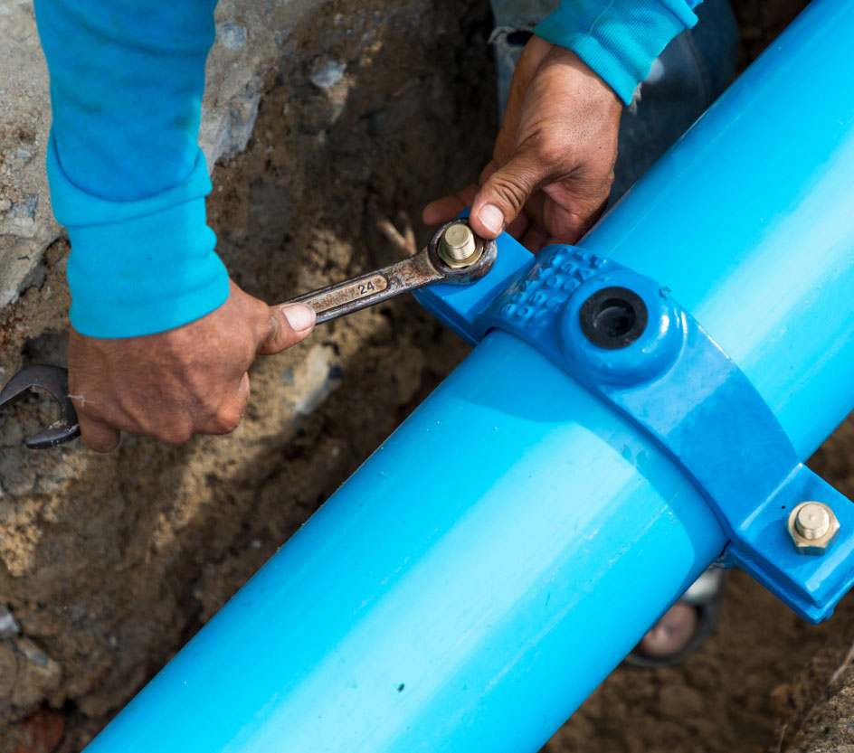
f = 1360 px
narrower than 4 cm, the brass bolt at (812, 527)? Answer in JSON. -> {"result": true}
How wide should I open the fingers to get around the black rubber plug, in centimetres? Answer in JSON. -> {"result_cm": 3.2}
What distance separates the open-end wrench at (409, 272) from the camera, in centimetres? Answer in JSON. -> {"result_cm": 73.4}
